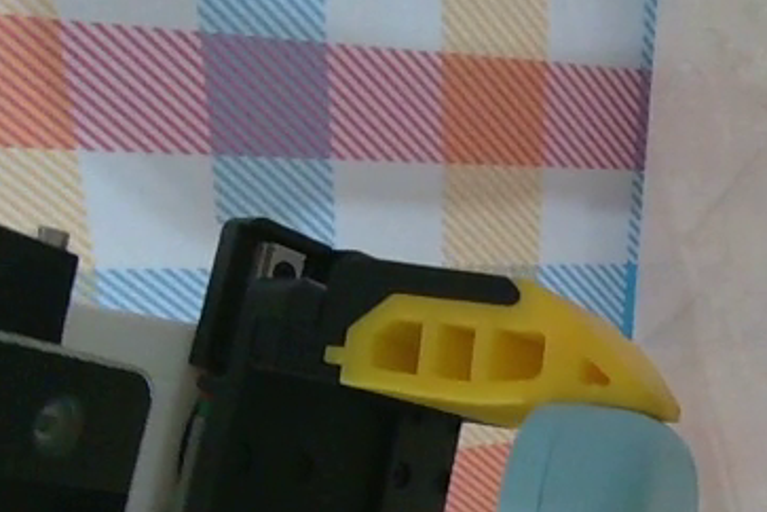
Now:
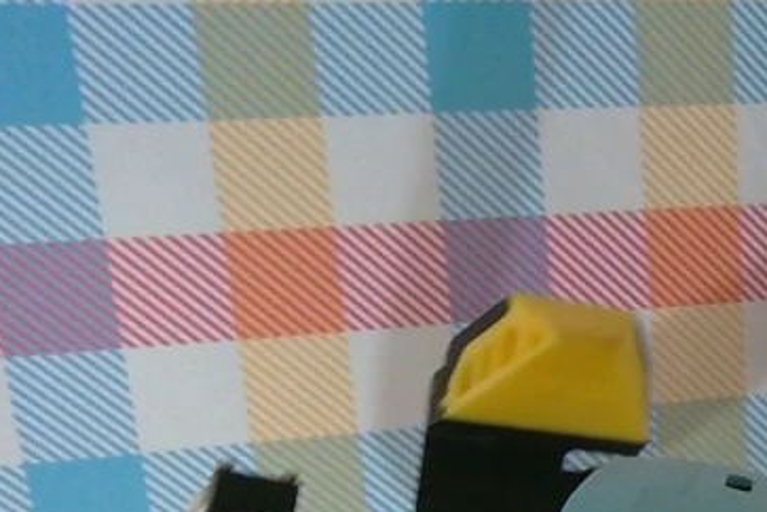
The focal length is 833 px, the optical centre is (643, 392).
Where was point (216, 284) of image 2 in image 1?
out of view
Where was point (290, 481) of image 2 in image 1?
moved
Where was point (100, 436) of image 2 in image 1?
out of view
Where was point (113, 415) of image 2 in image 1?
out of view
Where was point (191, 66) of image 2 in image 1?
out of view
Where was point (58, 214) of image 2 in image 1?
out of view
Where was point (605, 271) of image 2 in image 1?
[393, 116]
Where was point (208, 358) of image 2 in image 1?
out of view
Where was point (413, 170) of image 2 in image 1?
out of view
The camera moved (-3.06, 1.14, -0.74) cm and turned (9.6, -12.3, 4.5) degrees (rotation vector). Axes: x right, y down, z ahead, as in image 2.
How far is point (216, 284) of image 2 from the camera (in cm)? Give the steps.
In image 1: out of view, so can't triangulate
Estimated depth ≈ 67.4 cm
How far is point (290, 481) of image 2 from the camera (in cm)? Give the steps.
In image 1: it moved, so can't triangulate
Estimated depth ≈ 23.5 cm
